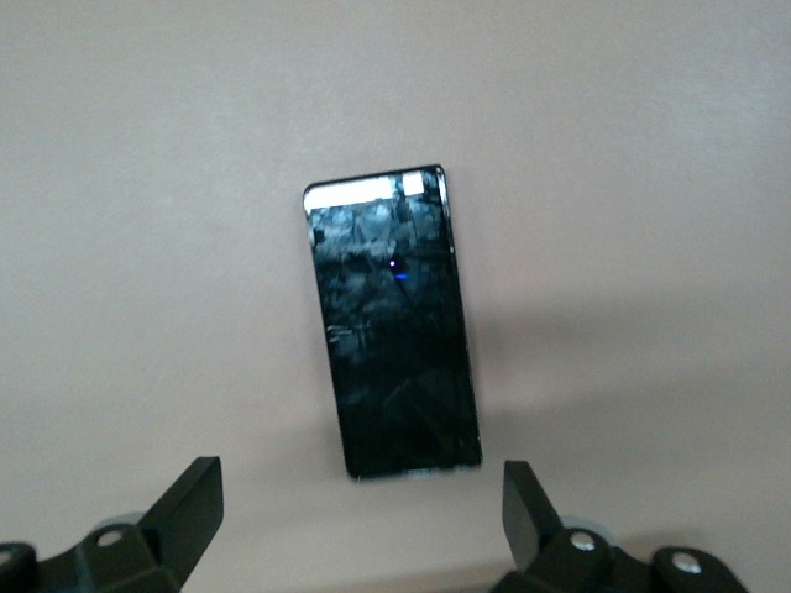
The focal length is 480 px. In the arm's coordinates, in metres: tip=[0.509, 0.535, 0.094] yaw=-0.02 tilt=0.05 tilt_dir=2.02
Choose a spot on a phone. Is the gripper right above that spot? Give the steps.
Phone: pixel (380, 235)
Where the gripper would land: (380, 400)
Error right in the image ≈ 0.000 m
Error up in the image ≈ 0.086 m
Image right, in the arm's axes = (cos(yaw), sin(yaw)) = (cos(-0.02), sin(-0.02)) = (1.000, -0.020)
Image up, in the arm's axes = (-sin(yaw), cos(yaw)) = (0.020, 1.000)
Move = error right * image right + error up * image up = 0.000 * (1.000, -0.020) + 0.086 * (0.020, 1.000) = (0.002, 0.086) m
Goal = tip + move = (0.509, 0.535) + (0.002, 0.086) = (0.511, 0.621) m
Distance to move = sqrt(0.002^2 + 0.086^2) = 0.086 m
Lined up (within 0.02 m)? 0.086 >= 0.02, so no
